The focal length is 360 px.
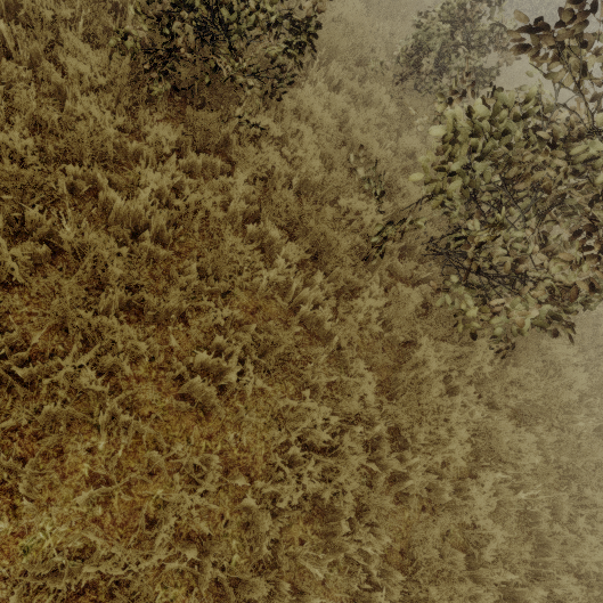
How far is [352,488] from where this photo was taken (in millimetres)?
3054

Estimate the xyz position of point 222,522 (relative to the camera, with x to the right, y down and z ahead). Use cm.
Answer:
(-66, 184, 298)

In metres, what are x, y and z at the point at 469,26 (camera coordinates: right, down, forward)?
(3.04, -5.02, 6.91)

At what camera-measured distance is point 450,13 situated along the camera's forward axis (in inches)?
264

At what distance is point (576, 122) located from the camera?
12.1ft

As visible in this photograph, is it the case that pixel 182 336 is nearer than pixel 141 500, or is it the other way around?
pixel 141 500

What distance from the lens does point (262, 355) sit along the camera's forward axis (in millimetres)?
3712

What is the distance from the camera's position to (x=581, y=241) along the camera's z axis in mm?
3536

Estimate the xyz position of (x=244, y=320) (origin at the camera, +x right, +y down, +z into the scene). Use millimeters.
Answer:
(-627, 214, 3922)

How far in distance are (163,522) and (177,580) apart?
1.62 feet

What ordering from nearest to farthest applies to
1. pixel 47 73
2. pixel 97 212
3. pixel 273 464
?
pixel 273 464 < pixel 97 212 < pixel 47 73

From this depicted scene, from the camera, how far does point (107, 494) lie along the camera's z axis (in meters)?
2.68

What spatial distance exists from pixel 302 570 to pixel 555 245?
4159 mm

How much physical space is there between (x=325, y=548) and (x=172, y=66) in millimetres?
6043

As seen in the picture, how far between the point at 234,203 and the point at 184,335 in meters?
1.75

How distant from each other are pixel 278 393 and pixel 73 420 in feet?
5.82

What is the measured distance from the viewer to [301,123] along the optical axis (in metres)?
5.70

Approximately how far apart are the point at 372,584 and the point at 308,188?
4.65 meters

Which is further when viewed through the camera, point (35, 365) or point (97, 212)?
point (97, 212)

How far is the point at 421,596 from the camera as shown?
2977mm

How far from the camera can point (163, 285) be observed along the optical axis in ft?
11.2

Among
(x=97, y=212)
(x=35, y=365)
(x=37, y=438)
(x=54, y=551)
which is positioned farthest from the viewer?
(x=97, y=212)
